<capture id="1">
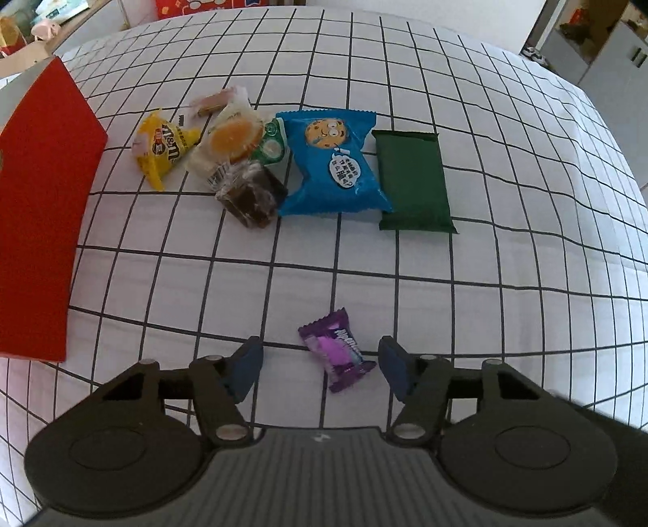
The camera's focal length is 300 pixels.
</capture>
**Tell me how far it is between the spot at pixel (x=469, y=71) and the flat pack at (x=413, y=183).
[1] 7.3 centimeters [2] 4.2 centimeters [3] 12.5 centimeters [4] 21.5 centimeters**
4

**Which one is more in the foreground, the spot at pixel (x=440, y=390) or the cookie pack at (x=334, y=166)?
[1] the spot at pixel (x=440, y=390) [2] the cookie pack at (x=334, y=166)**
1

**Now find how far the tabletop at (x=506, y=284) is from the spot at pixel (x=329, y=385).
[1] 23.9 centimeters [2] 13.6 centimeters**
2

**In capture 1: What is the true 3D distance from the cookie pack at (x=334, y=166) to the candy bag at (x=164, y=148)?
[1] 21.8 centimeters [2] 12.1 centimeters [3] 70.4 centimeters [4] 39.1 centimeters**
2

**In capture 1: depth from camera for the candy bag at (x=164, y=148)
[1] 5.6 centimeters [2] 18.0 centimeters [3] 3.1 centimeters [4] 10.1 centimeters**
2

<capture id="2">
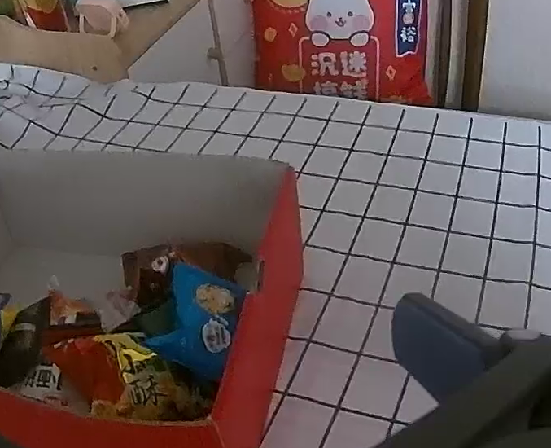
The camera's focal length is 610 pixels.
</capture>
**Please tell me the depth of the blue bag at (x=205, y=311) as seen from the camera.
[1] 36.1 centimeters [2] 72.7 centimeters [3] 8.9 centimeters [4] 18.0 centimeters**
1

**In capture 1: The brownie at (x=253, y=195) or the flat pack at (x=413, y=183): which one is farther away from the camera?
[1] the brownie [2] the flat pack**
2

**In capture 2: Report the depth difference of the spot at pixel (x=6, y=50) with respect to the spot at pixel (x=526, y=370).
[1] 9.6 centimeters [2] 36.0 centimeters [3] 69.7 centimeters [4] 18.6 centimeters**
3

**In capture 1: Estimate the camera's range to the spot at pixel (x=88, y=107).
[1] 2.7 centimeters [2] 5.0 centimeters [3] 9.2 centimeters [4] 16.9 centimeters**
4

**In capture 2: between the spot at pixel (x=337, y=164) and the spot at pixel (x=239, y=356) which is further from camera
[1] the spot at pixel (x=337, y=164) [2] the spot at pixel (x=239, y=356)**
1

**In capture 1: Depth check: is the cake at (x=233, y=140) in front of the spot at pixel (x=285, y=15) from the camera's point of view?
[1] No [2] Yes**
2

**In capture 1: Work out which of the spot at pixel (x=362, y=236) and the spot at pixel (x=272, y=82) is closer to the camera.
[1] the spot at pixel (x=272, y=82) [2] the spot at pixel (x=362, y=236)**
2

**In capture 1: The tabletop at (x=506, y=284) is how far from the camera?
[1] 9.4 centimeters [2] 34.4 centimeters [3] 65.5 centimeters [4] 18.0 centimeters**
4

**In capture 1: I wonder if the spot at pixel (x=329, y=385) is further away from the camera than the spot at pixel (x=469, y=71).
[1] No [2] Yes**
1

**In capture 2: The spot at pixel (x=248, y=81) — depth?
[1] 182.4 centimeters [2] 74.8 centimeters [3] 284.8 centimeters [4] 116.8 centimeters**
4

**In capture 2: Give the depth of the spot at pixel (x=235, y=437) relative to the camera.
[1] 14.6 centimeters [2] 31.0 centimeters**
2

